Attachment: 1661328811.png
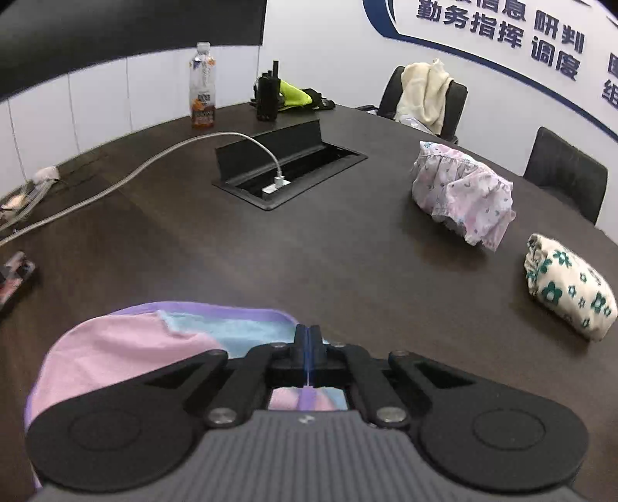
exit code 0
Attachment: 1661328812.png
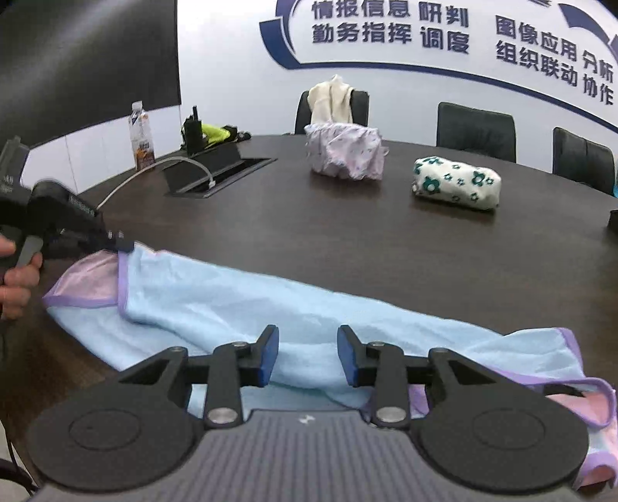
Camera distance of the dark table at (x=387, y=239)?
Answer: around 33.8 cm
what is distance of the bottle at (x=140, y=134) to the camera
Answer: around 67.6 cm
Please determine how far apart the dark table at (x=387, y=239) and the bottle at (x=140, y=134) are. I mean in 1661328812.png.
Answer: around 75.5 cm
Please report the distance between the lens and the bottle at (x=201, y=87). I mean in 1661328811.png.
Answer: around 54.9 cm
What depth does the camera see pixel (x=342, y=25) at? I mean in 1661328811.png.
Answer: around 200.4 cm
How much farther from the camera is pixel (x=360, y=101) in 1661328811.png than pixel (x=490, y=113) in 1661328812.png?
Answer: 108.5 cm
